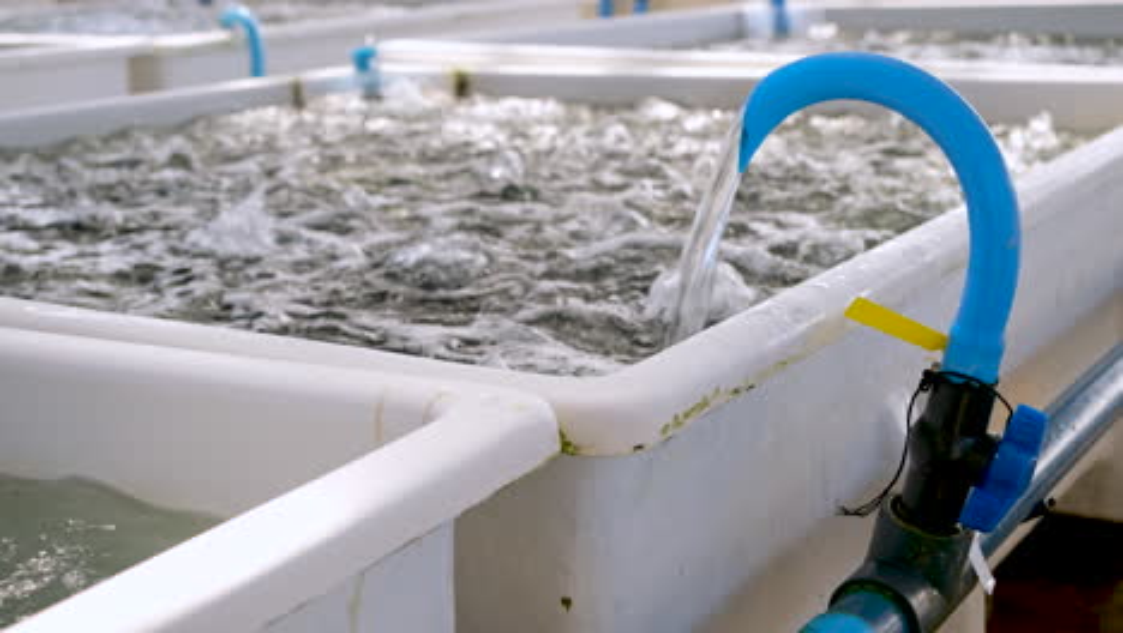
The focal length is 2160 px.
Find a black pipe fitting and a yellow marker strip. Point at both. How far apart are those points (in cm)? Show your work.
Black pipe fitting: at (946, 451), depth ≈ 152.7 cm
Yellow marker strip: at (896, 324), depth ≈ 155.2 cm
Gap across the image ≈ 9.5 cm
Depth gap = 155.2 − 152.7 = 2.5 cm
Straight-line distance = √(gap across the image² + depth gap²) = √(9.5² + 2.5²) = 9.8 cm
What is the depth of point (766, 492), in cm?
161.0
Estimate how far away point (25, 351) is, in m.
1.489
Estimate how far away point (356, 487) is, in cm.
123.8
